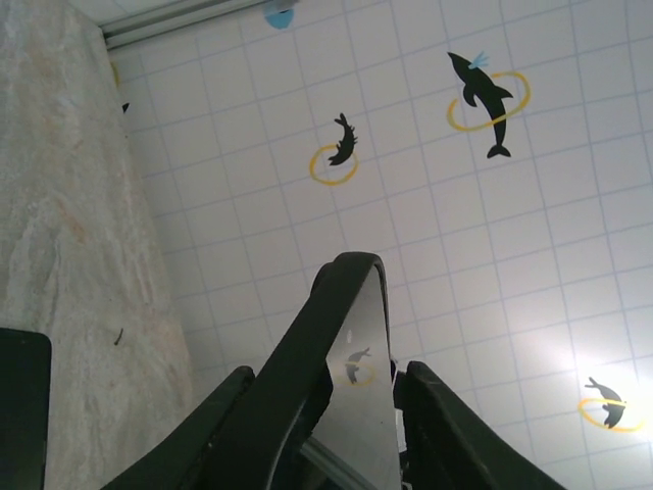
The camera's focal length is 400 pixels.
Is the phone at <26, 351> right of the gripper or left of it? Left.
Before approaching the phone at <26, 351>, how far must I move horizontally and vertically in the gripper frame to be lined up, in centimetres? Left by 25.1 cm and down by 15.6 cm.
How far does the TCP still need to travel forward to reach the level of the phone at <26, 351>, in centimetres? About 18.1 cm.
